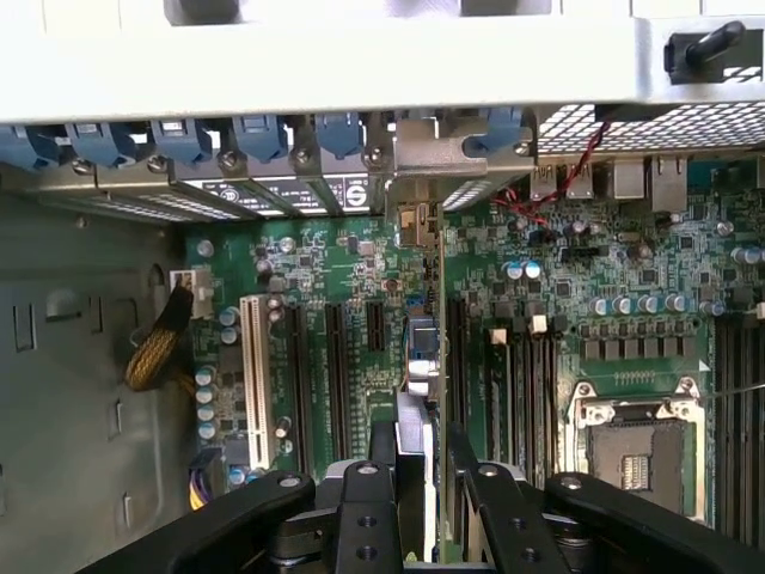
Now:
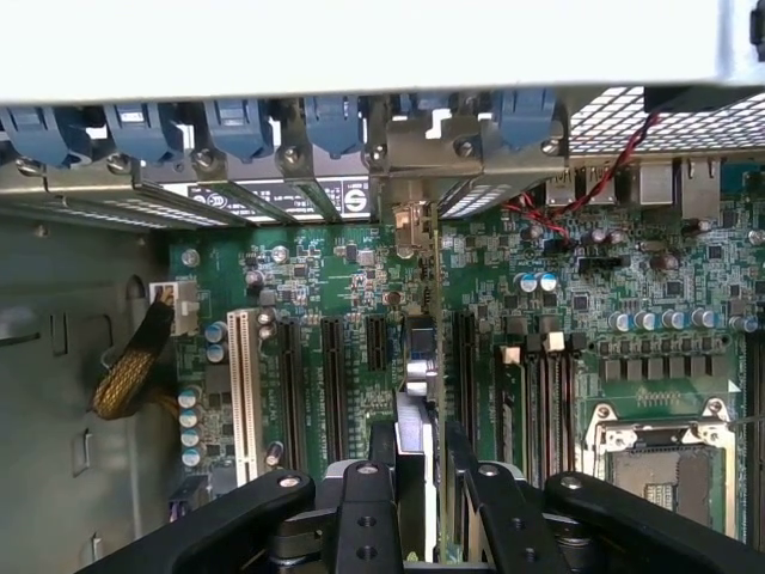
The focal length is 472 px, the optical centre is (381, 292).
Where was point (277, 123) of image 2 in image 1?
[291, 129]
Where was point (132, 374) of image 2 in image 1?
[159, 349]
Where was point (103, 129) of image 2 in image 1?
[144, 135]
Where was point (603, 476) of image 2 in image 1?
[583, 449]
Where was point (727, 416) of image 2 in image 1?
[697, 393]
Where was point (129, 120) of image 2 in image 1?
[170, 128]
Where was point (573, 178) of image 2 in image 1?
[555, 175]
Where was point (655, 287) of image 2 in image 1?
[631, 275]
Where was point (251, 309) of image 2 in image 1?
[261, 295]
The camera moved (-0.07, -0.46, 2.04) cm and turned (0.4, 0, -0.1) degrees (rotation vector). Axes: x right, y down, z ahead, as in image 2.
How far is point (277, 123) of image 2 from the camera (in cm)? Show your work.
In image 1: (291, 129)
Lens distortion: small
Without the rotation = (291, 129) rotated by (-0.4, 0, 0.1) degrees = (291, 133)
Parallax in x = 291 - 277 = 14 px
Pixels from centre = 291 - 381 = -90 px
Depth = (focal length * move right - pixels from centre * move ahead) / parallax = (472 * (-0.07) - (-90) * 2.04) / 14 = (-33.04 - (-183.6)) / 14 = 150.56 / 14 = 10.8 cm
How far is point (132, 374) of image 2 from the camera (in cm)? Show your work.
In image 1: (159, 349)
Lens distortion: small
Without the rotation = (159, 349) rotated by (-0.4, 0, 0.1) degrees = (159, 352)
Parallax in x = 159 - 132 = 27 px
Pixels from centre = 159 - 381 = -222 px
Depth = (focal length * move right - pixels from centre * move ahead) / parallax = (472 * (-0.07) - (-222) * 2.04) / 27 = (-33.04 - (-452.88)) / 27 = 419.84 / 27 = 15.5 cm
